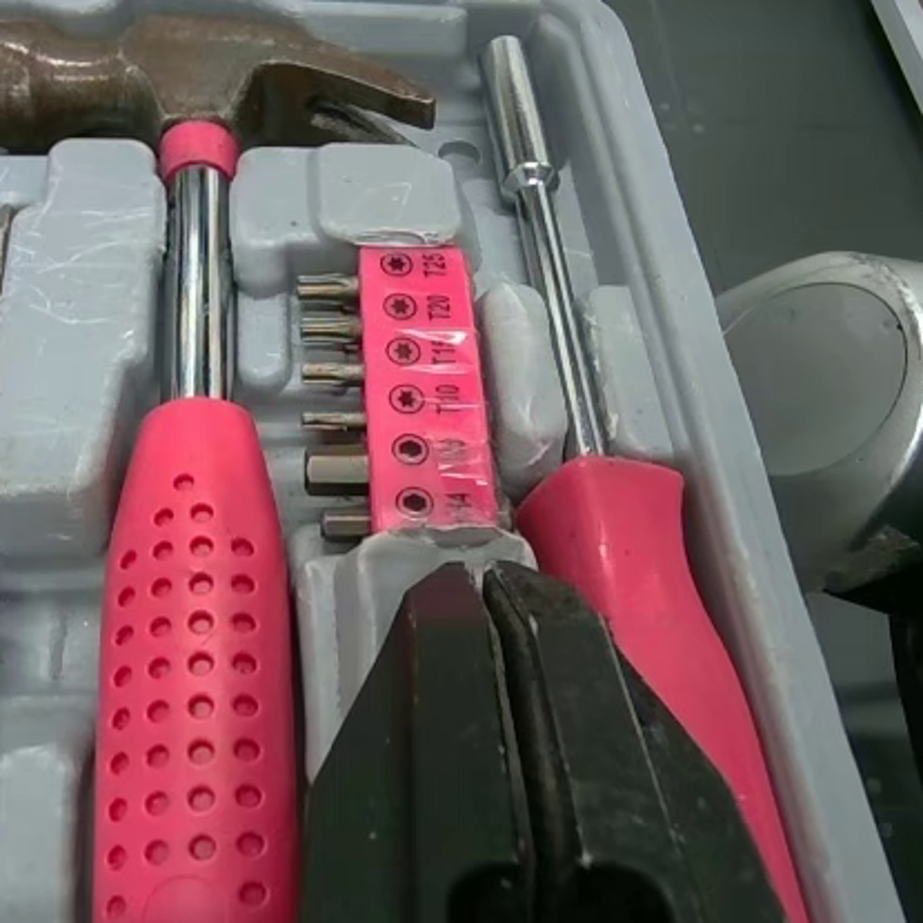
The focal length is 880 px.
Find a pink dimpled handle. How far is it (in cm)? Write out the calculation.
Position in the image: (196, 815)
Edge pixels: (101, 716), (292, 720)
Size in the image = sqrt((292 - 101)^2 + (720 - 716)^2) = 191 px
Actual size ≈ 2.0 cm
Distance = focal length * actual size / size in the image = 880 * 2.0 / 191 = 9.2 cm
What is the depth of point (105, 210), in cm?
12.7
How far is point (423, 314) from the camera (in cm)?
12.4
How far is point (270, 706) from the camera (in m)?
0.096
